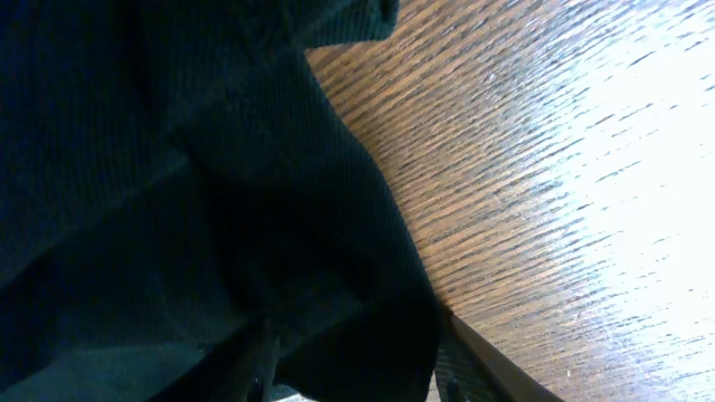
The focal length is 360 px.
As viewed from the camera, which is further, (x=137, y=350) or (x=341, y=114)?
(x=137, y=350)

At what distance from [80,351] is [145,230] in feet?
0.154

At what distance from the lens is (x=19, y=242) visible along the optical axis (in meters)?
0.079

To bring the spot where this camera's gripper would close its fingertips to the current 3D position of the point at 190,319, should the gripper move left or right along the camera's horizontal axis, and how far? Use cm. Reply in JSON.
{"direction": "left", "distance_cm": 3.9}

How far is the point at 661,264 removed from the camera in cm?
8.1

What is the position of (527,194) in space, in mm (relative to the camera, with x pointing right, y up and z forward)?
(37, 1, 76)

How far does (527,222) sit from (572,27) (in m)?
0.039

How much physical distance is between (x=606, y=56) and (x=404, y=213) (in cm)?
4.7

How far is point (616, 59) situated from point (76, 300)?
12.7 centimetres

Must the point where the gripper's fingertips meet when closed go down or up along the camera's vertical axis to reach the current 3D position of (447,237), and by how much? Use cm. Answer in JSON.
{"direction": "up", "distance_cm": 2.6}

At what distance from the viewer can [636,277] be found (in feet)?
0.273

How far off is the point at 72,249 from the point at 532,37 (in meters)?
0.105

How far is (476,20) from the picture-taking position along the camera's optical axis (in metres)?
0.062

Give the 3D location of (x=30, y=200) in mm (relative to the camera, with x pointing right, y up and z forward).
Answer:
(-65, 0, 72)

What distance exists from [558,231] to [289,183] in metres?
0.059

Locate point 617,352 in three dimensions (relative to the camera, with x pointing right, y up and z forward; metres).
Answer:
(0.069, -0.040, 0.095)

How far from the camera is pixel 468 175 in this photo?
75 millimetres

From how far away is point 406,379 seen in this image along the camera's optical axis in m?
0.087

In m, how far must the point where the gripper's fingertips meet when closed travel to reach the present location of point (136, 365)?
0.063

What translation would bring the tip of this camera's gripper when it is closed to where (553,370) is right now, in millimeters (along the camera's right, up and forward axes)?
(56, -13, 5)

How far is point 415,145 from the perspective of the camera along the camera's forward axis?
2.89 inches

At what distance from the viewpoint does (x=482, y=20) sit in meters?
0.062

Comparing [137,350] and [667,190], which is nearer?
[667,190]

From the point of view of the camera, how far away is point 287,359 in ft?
0.305
